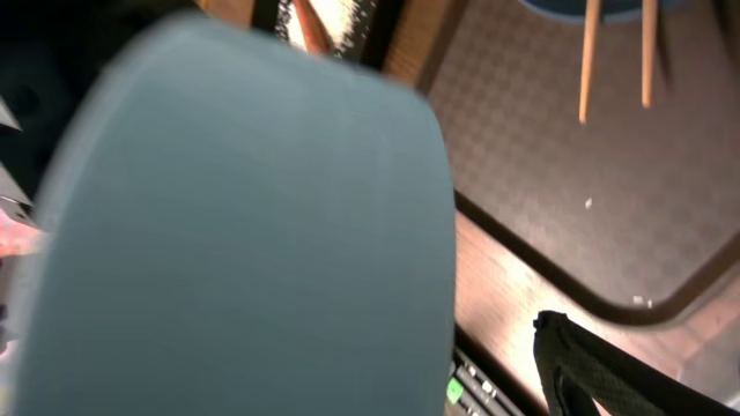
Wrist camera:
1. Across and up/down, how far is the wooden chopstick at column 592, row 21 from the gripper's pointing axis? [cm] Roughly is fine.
14 cm right and 8 cm up
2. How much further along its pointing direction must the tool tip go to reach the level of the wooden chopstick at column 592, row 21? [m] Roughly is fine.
about 0.19 m
